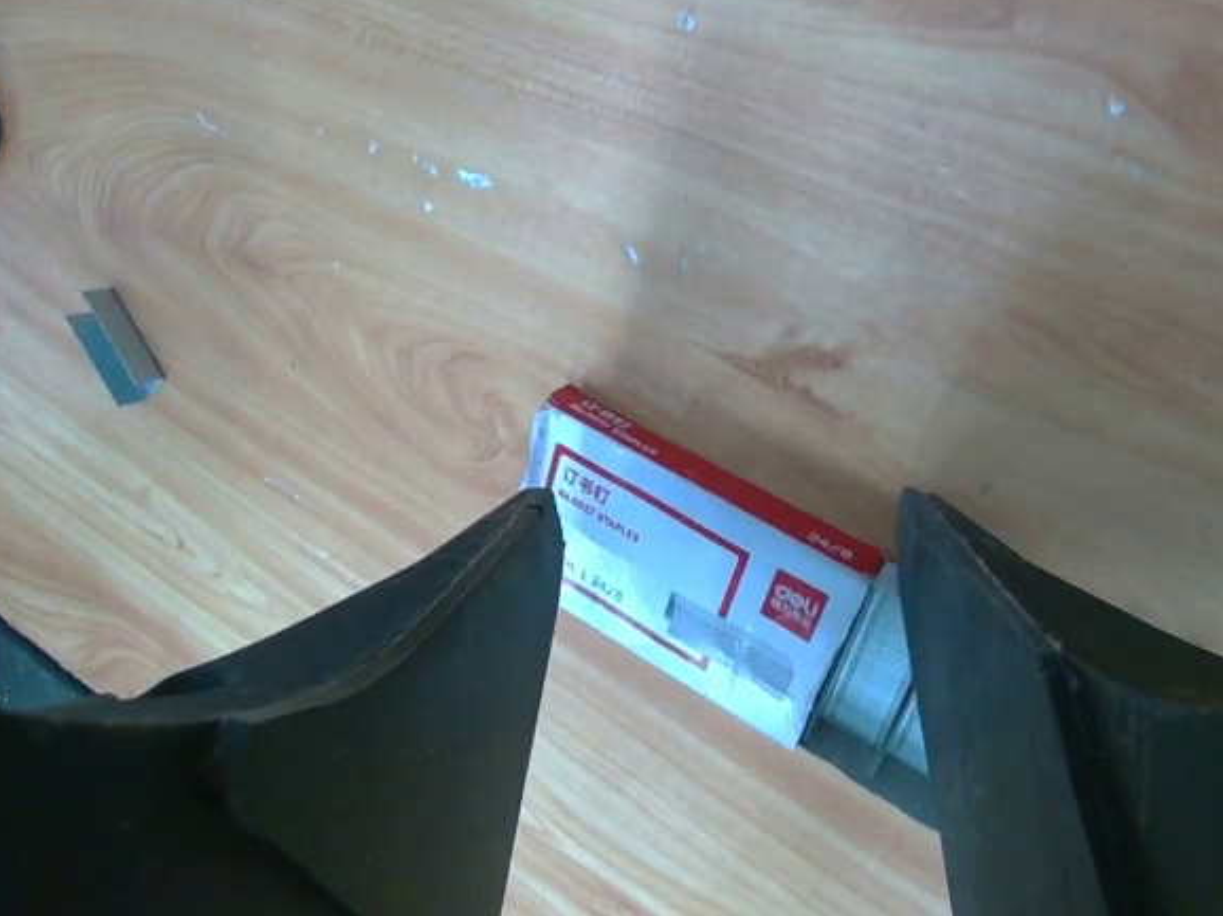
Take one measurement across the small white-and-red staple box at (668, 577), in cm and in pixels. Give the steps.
True size ≈ 3.9 cm
Endpoints: (631, 648), (725, 470)
Apparent size = sqrt((725 - 631)^2 + (648 - 470)^2) = 201 px
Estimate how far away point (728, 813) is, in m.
0.186
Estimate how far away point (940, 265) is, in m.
0.141
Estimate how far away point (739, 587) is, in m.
0.158
